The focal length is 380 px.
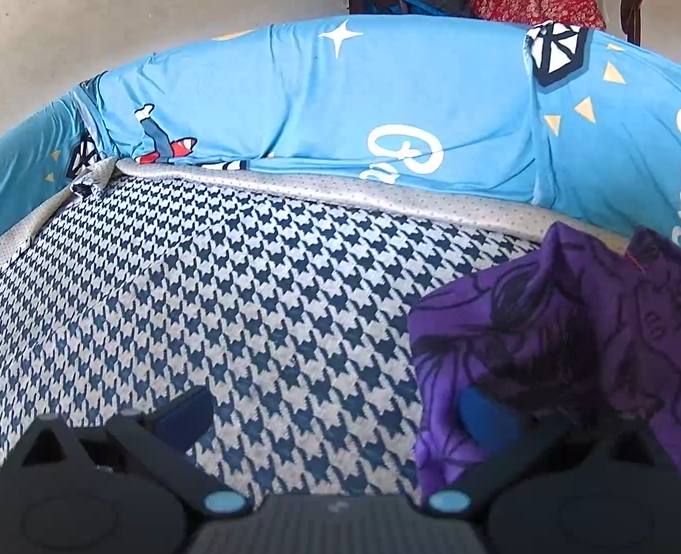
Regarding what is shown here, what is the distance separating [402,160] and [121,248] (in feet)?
1.03

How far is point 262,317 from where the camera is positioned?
280 mm

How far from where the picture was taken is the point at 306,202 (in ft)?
1.25

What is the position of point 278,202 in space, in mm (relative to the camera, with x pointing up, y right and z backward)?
(77, -63, -383)

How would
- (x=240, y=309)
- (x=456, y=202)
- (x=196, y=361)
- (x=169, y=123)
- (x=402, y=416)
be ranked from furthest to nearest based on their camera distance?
1. (x=169, y=123)
2. (x=456, y=202)
3. (x=240, y=309)
4. (x=196, y=361)
5. (x=402, y=416)

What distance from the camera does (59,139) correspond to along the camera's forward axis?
492 mm

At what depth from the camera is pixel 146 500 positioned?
5.3cm

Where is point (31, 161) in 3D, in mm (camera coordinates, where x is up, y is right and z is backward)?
(202, -508, -453)

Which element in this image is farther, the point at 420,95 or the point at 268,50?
the point at 268,50

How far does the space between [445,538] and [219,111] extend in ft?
1.58

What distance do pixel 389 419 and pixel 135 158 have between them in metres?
0.56

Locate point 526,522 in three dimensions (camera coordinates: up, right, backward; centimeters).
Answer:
(-4.1, 3.2, -4.9)

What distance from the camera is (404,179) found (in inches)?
13.92

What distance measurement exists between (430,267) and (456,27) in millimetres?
219

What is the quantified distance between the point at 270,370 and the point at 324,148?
0.24 metres

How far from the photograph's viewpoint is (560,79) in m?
0.24

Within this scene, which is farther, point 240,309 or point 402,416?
point 240,309

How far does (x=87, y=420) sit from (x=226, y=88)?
38.5 centimetres

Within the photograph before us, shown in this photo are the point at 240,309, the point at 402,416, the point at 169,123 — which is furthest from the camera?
the point at 169,123

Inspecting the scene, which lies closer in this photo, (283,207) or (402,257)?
(402,257)

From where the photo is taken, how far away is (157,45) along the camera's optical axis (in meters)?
0.91

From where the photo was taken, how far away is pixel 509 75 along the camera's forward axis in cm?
26.5

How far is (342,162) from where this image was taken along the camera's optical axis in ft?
1.24
